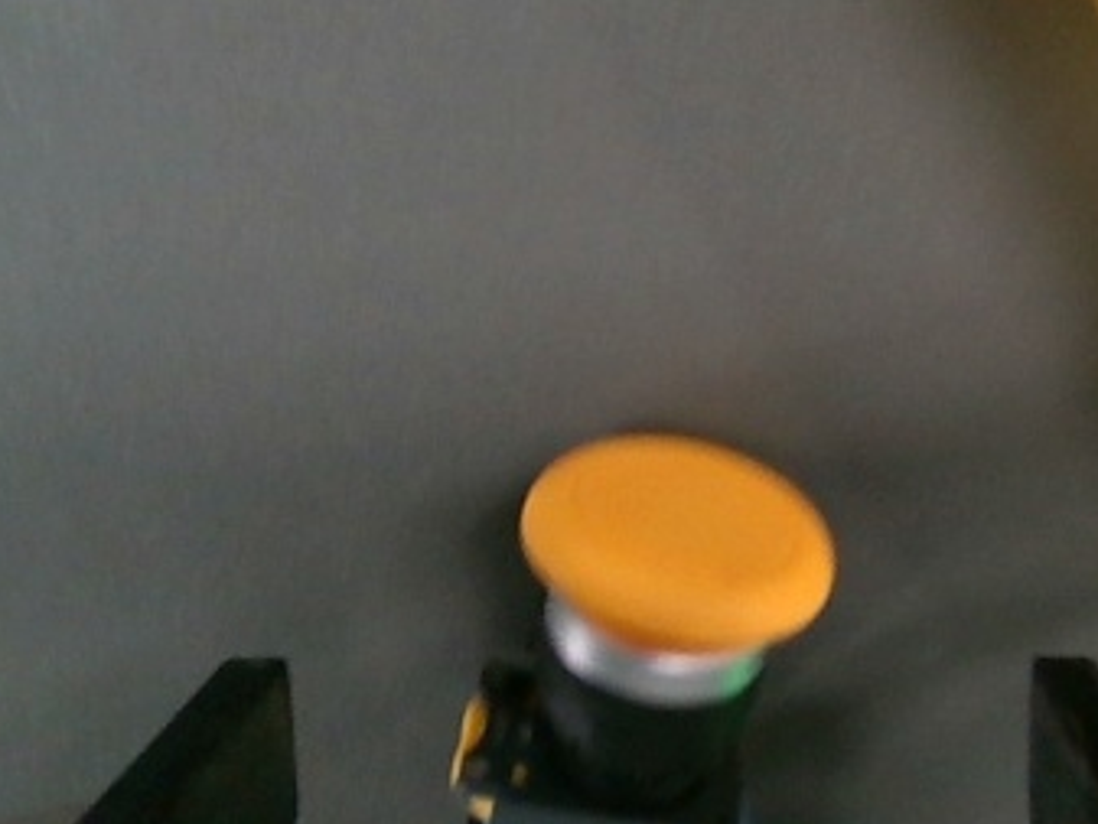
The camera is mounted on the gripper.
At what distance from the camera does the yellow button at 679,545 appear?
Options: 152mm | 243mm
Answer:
152mm
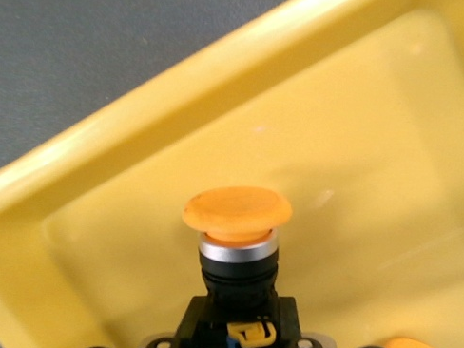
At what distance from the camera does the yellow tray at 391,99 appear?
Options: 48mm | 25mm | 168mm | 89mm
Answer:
168mm
